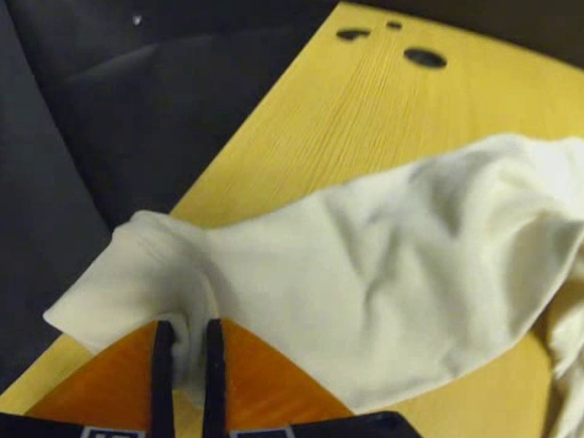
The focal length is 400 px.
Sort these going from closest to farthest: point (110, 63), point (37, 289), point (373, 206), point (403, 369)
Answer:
point (403, 369)
point (373, 206)
point (110, 63)
point (37, 289)

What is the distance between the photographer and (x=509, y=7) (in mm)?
414

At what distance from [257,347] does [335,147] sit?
0.230m

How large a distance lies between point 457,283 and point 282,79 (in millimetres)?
293

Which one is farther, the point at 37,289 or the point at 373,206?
the point at 37,289

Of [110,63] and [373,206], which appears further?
[110,63]

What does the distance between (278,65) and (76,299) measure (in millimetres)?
543

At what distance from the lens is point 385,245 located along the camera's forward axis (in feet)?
0.782

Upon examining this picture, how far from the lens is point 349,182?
26.7 cm

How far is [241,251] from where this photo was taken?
217 mm

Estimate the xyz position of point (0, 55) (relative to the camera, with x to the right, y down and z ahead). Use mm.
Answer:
(-367, -230, 360)

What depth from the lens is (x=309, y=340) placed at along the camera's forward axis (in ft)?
0.658

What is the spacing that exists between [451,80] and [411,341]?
13.85 inches

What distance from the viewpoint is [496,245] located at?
23.1cm

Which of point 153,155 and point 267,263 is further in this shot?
point 153,155

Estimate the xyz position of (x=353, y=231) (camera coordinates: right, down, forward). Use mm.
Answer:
(38, 10, 242)

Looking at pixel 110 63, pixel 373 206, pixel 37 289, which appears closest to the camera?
pixel 373 206

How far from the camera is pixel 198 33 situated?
1.682 ft

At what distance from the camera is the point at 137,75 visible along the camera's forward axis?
0.521 m

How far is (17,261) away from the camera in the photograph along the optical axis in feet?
1.704

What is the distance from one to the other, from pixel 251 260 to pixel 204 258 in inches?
1.05

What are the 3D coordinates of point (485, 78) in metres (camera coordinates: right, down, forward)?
(0.255, -0.180, 0.427)

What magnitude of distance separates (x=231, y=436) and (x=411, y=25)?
0.611m
